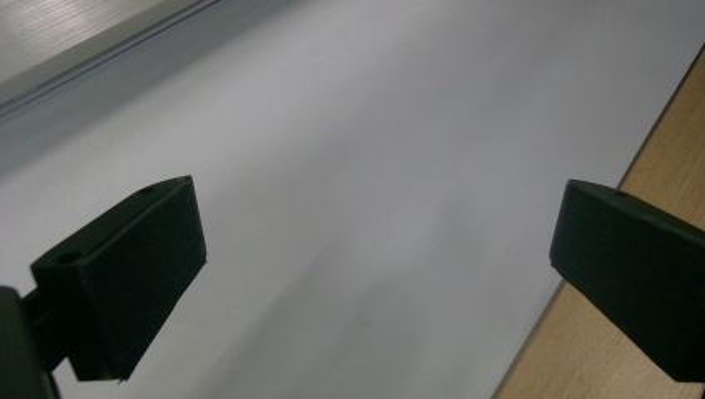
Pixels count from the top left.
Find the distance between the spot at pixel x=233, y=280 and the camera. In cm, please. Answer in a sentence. The camera is 14 centimeters from the spot at pixel x=233, y=280.
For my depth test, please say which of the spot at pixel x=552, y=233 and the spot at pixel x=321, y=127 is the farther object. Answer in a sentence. I'd go with the spot at pixel x=321, y=127.
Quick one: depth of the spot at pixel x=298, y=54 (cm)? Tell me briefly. Depth: 21 centimeters.
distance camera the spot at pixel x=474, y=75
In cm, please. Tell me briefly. Around 20 centimeters.
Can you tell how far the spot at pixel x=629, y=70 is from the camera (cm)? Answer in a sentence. Its depth is about 20 centimeters.
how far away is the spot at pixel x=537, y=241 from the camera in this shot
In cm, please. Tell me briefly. Close to 14 centimeters.
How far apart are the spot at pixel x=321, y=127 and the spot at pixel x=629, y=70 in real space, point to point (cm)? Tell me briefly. Around 17 centimeters.
